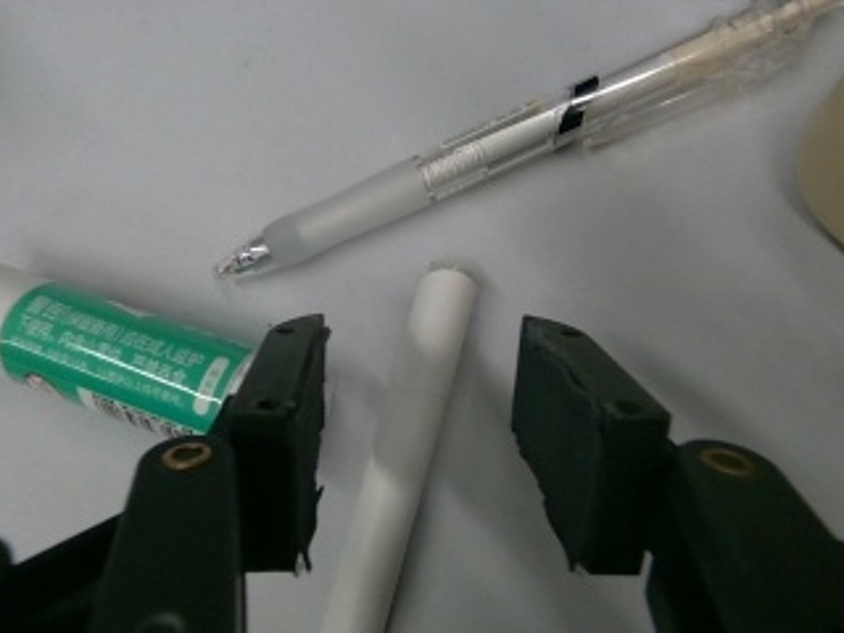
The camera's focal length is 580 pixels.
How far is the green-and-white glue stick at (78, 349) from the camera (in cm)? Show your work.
True span: about 2.2 cm
Edges: (64, 393), (97, 296)
Span in the image = sqrt((97 - 64)^2 + (393 - 296)^2) = 102 px
Depth = focal length * true span / span in the image = 580 * 2.2 / 102 = 12.5 cm
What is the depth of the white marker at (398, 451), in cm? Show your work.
True span: about 1.3 cm
Edges: (373, 444), (432, 460)
Span in the image = sqrt((432 - 373)^2 + (460 - 444)^2) = 61 px
Depth = focal length * true span / span in the image = 580 * 1.3 / 61 = 12.4 cm
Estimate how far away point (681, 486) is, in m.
0.063
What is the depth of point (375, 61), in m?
0.144
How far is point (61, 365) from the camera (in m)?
0.120
